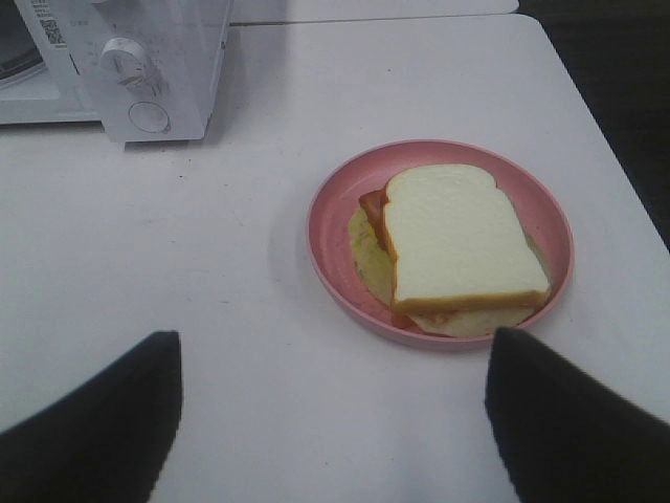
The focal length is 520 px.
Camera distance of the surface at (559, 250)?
approx. 417 millimetres
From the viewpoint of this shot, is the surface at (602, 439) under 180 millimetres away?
yep
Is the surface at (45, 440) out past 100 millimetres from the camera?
nope
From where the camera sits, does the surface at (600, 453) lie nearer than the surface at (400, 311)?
yep
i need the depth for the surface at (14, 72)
approx. 514 millimetres
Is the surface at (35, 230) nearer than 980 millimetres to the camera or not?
yep
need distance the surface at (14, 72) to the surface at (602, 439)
approx. 591 millimetres
